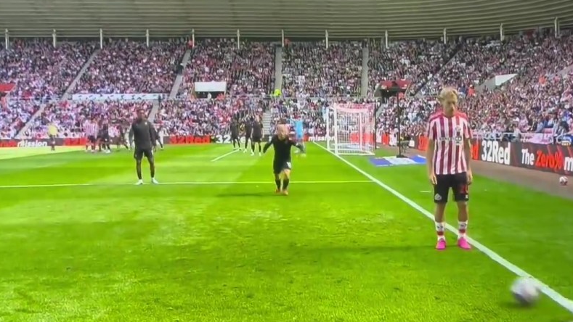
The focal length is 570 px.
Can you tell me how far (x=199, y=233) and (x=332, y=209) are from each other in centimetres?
280

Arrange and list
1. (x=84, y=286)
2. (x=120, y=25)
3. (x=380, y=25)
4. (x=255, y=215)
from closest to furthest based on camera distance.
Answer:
(x=84, y=286), (x=255, y=215), (x=120, y=25), (x=380, y=25)

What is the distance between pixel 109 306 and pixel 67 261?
6.09ft

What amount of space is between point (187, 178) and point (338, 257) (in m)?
9.69

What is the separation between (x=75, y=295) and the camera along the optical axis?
499 centimetres

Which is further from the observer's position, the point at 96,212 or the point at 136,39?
the point at 136,39

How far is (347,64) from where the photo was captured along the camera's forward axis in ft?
85.7

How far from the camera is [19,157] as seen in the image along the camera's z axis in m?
25.6

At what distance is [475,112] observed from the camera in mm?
20068

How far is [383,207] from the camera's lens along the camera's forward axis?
32.4 ft

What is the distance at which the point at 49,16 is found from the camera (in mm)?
11051

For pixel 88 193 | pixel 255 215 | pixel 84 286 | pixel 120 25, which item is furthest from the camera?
pixel 120 25

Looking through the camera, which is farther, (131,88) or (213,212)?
(131,88)

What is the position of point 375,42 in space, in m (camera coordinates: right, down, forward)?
(3.80, -5.09, 24.17)

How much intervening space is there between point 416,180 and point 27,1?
9693 mm

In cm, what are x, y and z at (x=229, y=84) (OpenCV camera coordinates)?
(-296, -396, 2942)

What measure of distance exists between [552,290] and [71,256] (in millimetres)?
5029

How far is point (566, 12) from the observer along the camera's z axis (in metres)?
20.1

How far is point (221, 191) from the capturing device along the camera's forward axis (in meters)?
12.6

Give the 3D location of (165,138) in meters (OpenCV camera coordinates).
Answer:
(-8.13, -1.50, 38.64)

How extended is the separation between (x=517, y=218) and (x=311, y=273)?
4478 millimetres

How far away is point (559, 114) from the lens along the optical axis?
16308 mm
